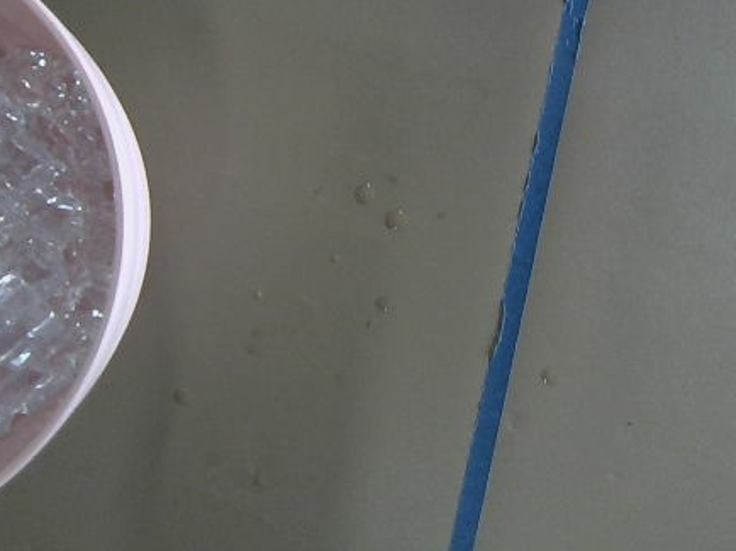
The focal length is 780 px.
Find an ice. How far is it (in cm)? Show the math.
Location: (24, 178)
Edge pixels: (25, 50), (25, 412)
Size in pixels = 412 - 50 = 362 px
Actual size ≈ 13.5 cm
Depth = focal length × actual size / size in pixels = 780 × 13.5 / 362 = 29.1 cm
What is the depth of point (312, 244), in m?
0.338
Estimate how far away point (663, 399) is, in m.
0.341
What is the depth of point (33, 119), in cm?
29.9
